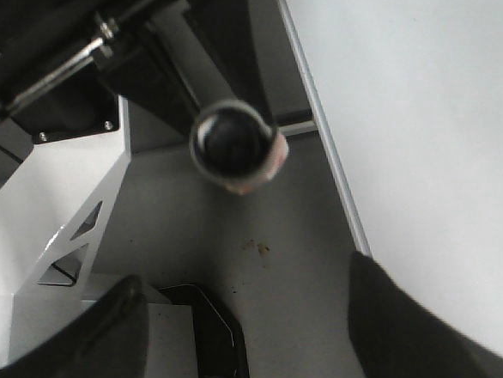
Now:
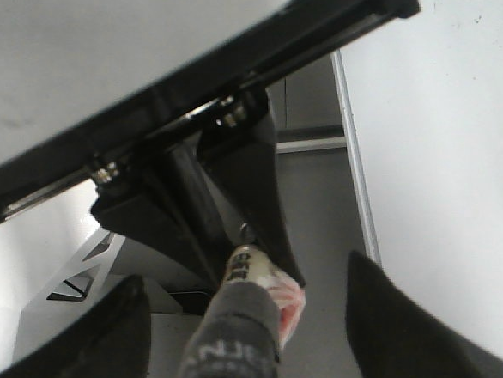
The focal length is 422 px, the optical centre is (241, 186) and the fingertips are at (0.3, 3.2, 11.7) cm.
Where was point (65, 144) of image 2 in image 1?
[67, 3]
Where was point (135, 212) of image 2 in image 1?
[136, 69]
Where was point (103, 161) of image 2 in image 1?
[104, 16]
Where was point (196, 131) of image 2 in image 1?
out of view
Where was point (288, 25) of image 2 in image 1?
out of view
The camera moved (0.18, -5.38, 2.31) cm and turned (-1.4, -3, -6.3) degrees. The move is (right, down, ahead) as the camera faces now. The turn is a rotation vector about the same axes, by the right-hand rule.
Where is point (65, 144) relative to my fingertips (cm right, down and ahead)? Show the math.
In image 1: (67, 3)
Lens distortion: small
Corrected for the turn = (67, 3) rotated by (1.4, 3, 6.3) degrees = (112, -23)
Disparity in y = -23 - 144 = -167 px
Pixels from centre = -23 - 186 = -209 px
Depth = (focal length * move down - pixels from centre * move ahead) / disparity = (422 * (-5.38) - (-209) * 2.31) / (-167) = (-2270.36 - (-482.79)) / (-167) = -1787.57 / (-167) = 10.7 cm
Right of the camera = (x - centre x) * depth / focal length = (65 - 241) * 10.7 / 422 = -4.5 cm
Down from the camera = (y - centre y) * depth / focal length = (144 - 186) * 10.7 / 422 = -1.1 cm
Offset = (right, down, depth) - fingertips = (-4.5, -1.1, 10.7) - (0.3, 3.2, 11.7) = (-4.8, -4.3, -1.0) cm
Would closing now pinch that exact spot? no
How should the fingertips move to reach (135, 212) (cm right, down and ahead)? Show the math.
In image 1: (136, 69)
Lens distortion: small
Corrected for the turn = (136, 69) rotated by (1.4, 3, 6.3) degrees = (172, 50)
Disparity in y = 50 - 212 = -162 px
Pixels from centre = 50 - 186 = -136 px
Depth = (focal length * move down - pixels from centre * move ahead) / disparity = (422 * (-5.38) - (-136) * 2.31) / (-162) = (-2270.36 - (-314.16)) / (-162) = -1956.2 / (-162) = 12.1 cm
Right of the camera = (x - centre x) * depth / focal length = (135 - 241) * 12.1 / 422 = -3.0 cm
Down from the camera = (y - centre y) * depth / focal length = (212 - 186) * 12.1 / 422 = 0.7 cm
Offset = (right, down, depth) - fingertips = (-3.0, 0.7, 12.1) - (0.3, 3.2, 11.7) = (-3.3, -2.5, 0.4) cm
Would closing now pinch that exact spot? no
